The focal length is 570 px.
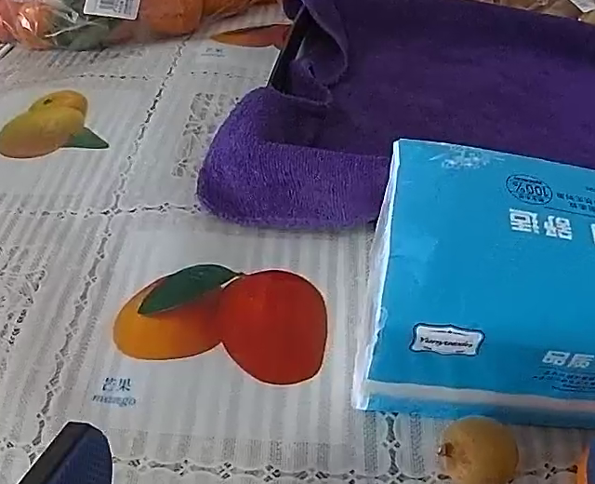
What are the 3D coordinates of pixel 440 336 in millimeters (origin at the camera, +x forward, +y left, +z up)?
(148, -38, -25)

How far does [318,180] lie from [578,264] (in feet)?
0.355

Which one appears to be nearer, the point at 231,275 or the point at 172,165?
the point at 231,275

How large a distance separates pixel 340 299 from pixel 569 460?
10.6 centimetres

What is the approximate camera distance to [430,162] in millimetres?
190

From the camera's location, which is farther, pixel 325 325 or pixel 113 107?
pixel 113 107

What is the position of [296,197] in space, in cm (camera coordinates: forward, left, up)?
(23.5, 0.1, 1.8)

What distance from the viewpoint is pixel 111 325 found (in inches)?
8.41

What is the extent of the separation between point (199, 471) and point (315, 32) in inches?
10.92

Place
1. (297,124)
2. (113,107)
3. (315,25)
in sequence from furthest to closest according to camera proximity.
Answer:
(315,25) → (113,107) → (297,124)

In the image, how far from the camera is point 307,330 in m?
0.213

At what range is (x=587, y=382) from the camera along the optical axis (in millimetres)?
153

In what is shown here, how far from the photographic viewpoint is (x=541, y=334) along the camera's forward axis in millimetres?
145

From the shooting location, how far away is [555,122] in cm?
31.2

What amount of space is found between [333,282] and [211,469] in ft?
0.297

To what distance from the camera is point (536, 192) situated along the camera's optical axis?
17.8cm

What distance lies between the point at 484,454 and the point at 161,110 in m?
0.248

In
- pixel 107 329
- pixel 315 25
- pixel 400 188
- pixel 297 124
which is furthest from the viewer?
pixel 315 25

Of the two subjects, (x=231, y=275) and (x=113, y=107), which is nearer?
(x=231, y=275)

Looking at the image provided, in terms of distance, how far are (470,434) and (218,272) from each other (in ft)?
0.390

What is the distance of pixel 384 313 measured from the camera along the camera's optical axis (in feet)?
0.497

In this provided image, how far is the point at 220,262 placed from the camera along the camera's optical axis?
0.236 meters

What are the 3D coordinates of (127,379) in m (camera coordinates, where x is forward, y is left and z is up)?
(0.197, 0.062, -0.049)
